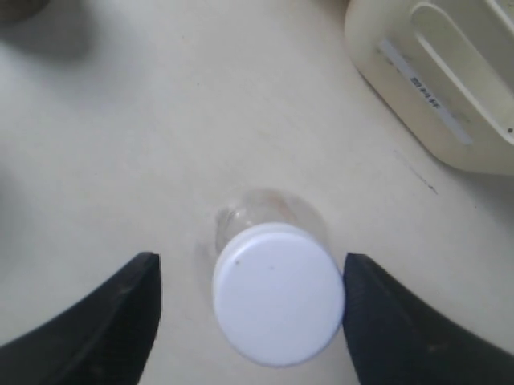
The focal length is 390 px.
The true width of the white cap is 0.038 metres.
